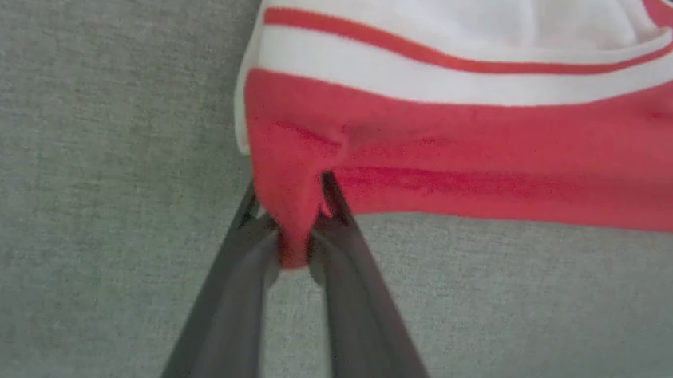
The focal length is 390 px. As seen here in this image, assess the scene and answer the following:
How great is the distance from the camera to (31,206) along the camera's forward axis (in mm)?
104

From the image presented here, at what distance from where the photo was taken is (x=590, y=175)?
0.536 feet

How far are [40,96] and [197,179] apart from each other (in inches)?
1.99

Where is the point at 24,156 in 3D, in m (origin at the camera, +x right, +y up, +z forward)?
(-0.089, 0.008, 0.100)

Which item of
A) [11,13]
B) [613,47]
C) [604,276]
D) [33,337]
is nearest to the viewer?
[11,13]

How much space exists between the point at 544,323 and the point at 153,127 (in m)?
0.180

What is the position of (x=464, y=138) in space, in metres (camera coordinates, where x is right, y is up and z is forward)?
(0.042, 0.017, 0.137)

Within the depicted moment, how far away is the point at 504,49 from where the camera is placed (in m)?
0.131

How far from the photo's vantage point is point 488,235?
161 millimetres

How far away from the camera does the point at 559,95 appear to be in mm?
142

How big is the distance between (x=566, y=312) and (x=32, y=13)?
23.1 centimetres

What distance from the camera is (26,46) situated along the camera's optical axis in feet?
0.302

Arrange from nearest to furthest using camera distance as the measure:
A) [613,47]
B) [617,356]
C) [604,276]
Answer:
1. [613,47]
2. [604,276]
3. [617,356]

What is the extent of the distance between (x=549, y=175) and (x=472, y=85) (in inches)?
2.17

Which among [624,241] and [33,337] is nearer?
[33,337]

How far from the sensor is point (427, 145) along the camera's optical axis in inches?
5.22

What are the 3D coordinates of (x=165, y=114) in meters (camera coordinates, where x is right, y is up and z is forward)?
(-0.051, 0.022, 0.110)

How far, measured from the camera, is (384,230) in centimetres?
14.5

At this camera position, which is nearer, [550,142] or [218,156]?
[218,156]

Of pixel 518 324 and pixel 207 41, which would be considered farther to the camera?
pixel 518 324

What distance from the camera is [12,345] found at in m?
0.114

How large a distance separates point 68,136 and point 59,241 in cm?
3.3

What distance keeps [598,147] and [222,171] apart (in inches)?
5.50
